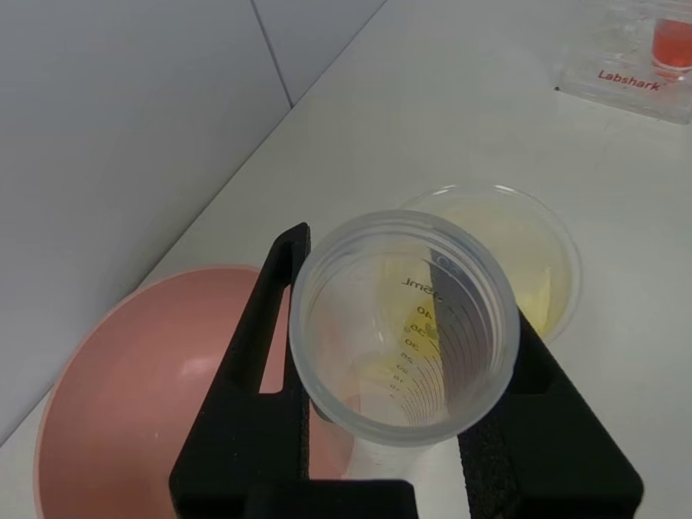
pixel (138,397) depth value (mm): 263
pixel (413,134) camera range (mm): 369
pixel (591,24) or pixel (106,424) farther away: pixel (591,24)
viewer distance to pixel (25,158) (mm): 238
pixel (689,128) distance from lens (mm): 330
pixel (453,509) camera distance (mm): 250
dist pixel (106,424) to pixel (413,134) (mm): 277
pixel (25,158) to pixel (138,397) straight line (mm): 136
